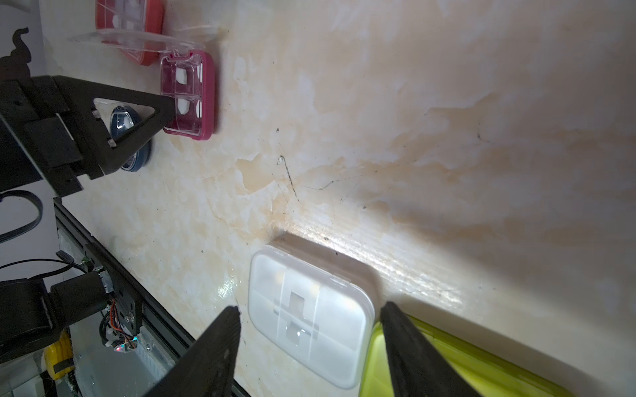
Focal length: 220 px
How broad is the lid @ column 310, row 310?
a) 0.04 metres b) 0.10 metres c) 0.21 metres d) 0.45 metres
b
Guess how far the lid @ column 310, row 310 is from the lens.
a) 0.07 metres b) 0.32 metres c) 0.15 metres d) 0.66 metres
c
